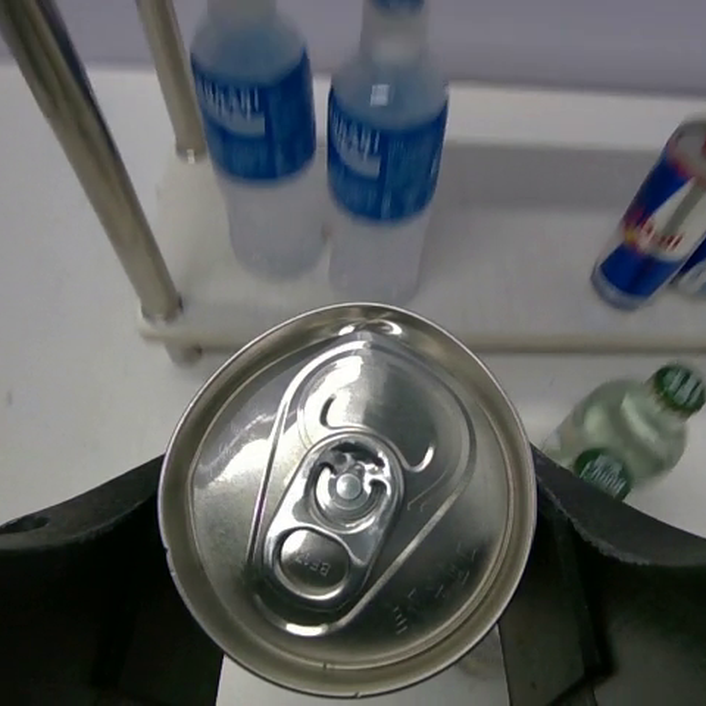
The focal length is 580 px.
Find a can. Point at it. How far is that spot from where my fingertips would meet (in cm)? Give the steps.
Where the fingertips would meet: at (370, 425), depth ≈ 14.9 cm
Can: at (347, 499), depth ≈ 8.8 cm
Ahead = object depth − fingertip depth = 8.8 − 14.9 = -6.1 cm
Right of the fingertips ≈ -0.1 cm
Down from the fingertips ≈ 0.4 cm
Total distance = √(ahead² + right² + down²) = √((-6.1)² + (-0.1)² + 0.4²) = 6.1 cm
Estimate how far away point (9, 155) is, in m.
0.54
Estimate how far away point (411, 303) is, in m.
0.42
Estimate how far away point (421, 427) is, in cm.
9.2
